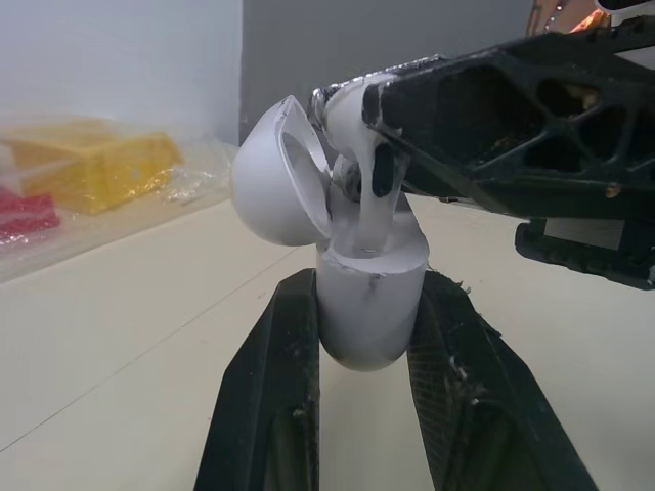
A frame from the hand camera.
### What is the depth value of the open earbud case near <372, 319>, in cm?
7.1 cm, roughly.

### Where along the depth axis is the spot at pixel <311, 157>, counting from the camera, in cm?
Approximately 7.5 cm.

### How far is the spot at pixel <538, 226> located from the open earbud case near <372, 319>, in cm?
Around 5.8 cm.

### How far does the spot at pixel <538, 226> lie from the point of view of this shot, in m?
About 0.101 m from the camera.

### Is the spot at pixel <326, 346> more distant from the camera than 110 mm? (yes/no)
No.

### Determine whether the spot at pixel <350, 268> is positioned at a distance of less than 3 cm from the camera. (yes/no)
No.

